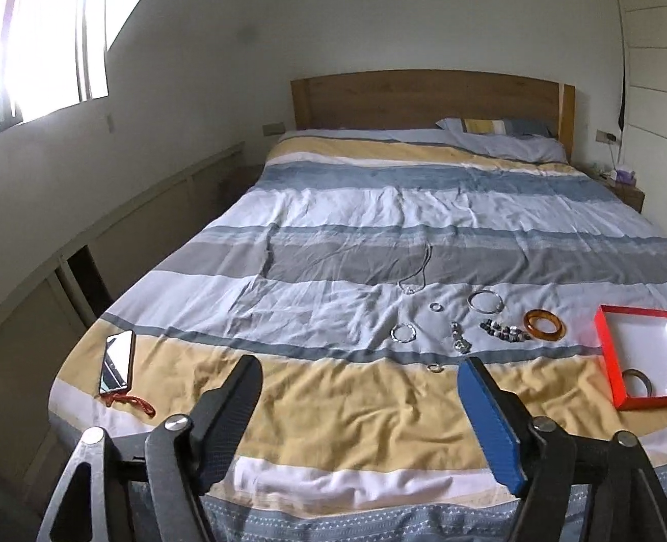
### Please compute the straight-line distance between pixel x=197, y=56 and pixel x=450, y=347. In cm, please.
around 203.4 cm

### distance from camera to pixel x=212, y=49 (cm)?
around 156.2 cm

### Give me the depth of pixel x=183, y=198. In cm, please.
around 160.6 cm

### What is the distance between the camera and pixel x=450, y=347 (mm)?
around 457 mm

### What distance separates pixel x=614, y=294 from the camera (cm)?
around 46.7 cm

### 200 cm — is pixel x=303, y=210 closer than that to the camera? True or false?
true

